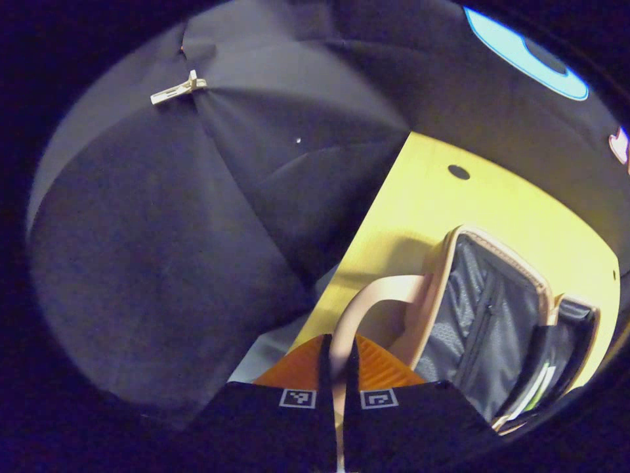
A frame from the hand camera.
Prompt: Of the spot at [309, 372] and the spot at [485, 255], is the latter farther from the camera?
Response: Yes.

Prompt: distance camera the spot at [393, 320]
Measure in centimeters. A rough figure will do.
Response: 20 cm.

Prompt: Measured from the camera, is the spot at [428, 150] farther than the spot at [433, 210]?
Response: Yes.

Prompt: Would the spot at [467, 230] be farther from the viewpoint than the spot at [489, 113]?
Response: No.

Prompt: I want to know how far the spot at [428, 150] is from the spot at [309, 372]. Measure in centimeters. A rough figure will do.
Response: 58 cm.

